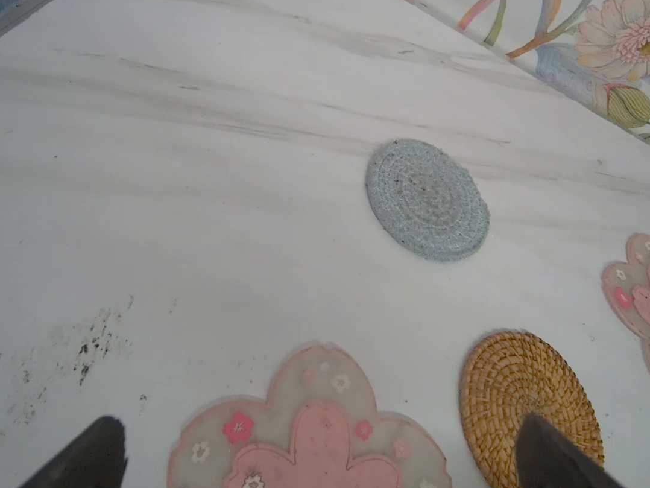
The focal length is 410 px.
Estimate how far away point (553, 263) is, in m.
0.34
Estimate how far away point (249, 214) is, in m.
0.28
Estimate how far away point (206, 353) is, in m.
0.23
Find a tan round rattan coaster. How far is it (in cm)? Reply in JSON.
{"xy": [517, 379], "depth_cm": 28.0}
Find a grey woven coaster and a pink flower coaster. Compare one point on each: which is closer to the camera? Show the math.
Grey woven coaster: at (425, 198), depth ≈ 33.5 cm
Pink flower coaster: at (309, 485), depth ≈ 21.7 cm
Compare the depths: 21.7 < 33.5
Answer: pink flower coaster
